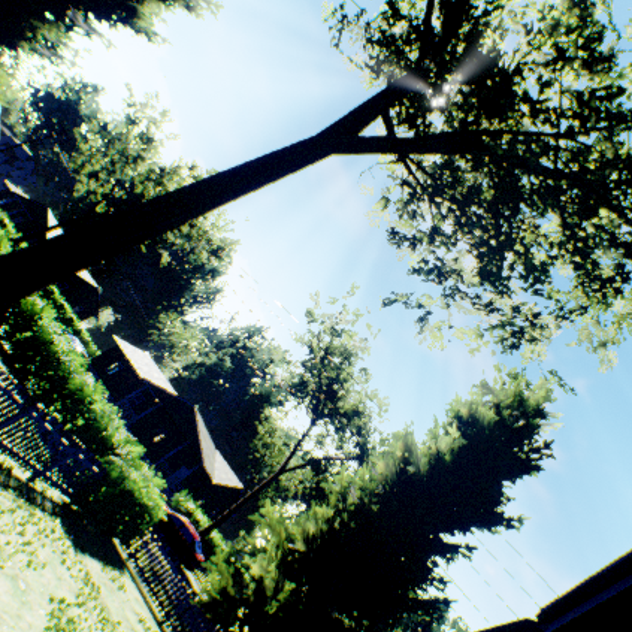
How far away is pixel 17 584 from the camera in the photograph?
8698 mm

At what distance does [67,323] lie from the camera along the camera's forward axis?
65076 millimetres

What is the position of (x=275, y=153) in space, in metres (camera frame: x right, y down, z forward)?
(-0.64, -2.93, 8.90)

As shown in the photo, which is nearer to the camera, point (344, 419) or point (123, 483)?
point (123, 483)

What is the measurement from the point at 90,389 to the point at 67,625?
11.8m

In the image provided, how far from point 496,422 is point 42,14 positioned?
88.8 ft

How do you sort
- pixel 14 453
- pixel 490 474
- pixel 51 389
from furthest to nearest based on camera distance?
1. pixel 51 389
2. pixel 490 474
3. pixel 14 453

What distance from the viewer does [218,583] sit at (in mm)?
14317

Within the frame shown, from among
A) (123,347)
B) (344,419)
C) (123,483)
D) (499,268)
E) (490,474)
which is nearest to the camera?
(499,268)

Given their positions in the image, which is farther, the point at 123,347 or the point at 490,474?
the point at 123,347

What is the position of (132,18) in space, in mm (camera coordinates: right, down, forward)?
(-9031, -15092, 26299)

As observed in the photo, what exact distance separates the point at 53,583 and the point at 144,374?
4647 centimetres

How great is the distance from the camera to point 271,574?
1354 centimetres

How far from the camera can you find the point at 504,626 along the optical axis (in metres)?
3.85

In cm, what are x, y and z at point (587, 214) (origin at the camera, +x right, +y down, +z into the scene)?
(549, -203, 898)

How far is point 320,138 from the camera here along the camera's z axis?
926cm

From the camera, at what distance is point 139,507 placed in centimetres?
1629

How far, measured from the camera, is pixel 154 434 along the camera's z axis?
5477 cm

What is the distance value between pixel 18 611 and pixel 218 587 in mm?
6984

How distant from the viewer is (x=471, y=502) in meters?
15.7

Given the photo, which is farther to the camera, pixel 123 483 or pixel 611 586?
pixel 123 483

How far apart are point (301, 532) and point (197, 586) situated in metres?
17.9

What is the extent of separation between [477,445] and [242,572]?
928 cm
